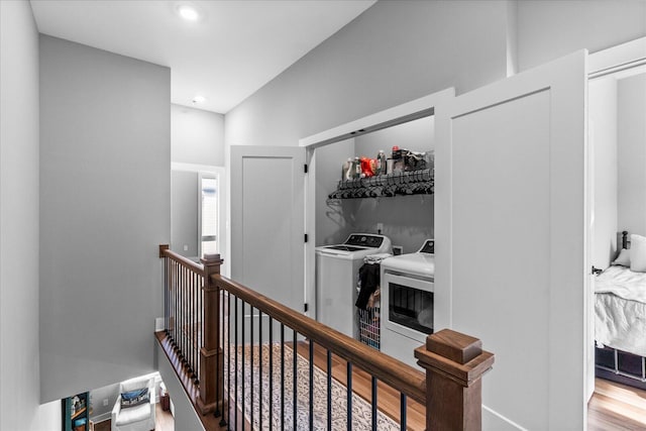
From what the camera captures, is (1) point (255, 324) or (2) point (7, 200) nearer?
(2) point (7, 200)

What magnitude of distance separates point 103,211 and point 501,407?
3489 millimetres

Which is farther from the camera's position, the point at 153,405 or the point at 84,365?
the point at 153,405

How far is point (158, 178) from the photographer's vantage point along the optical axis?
10.8ft

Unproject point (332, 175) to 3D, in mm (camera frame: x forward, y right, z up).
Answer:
(4074, 125, 527)

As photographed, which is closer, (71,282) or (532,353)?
(532,353)

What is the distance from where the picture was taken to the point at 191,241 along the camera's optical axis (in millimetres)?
4613

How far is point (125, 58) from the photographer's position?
10.3 ft

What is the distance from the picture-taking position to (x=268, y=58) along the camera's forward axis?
320 cm

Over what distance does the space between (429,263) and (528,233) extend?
3.29ft

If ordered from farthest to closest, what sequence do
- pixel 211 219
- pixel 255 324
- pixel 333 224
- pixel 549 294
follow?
pixel 211 219
pixel 333 224
pixel 255 324
pixel 549 294

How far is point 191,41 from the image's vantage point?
9.46 feet

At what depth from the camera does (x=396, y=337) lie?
2557mm

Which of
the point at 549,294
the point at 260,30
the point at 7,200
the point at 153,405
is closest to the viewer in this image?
the point at 549,294

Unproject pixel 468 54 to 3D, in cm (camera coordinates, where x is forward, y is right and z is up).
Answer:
(176, 82, 91)

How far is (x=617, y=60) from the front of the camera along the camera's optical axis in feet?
4.43

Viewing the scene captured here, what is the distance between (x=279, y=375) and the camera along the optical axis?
2.40 meters

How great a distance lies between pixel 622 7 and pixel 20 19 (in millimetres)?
3358

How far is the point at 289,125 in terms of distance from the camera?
3.44m

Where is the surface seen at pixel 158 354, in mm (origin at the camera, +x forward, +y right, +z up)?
(3162, -1662, -1412)

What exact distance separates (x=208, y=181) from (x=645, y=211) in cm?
544

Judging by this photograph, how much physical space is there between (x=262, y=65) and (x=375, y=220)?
2.21 meters

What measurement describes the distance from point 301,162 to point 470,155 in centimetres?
179
